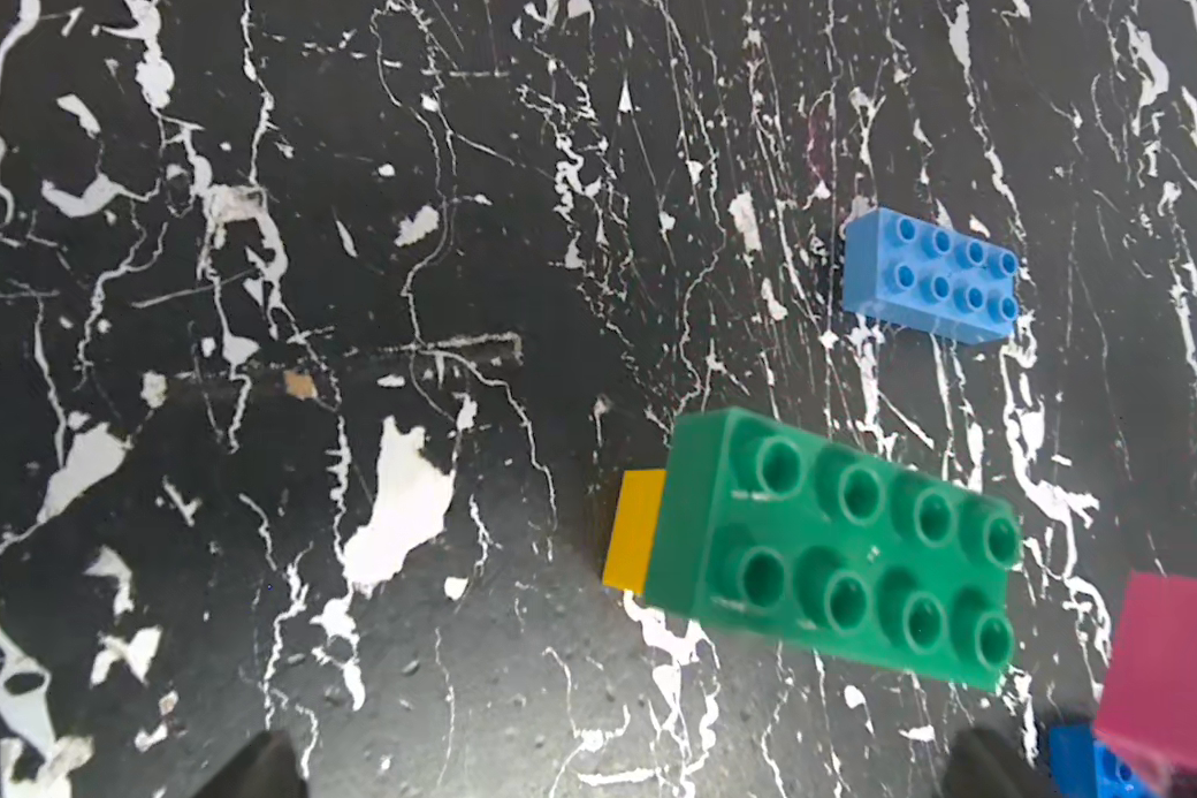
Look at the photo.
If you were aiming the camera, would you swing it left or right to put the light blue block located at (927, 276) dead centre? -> Right.
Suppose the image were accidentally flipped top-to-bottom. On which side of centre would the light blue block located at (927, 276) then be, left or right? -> Right.
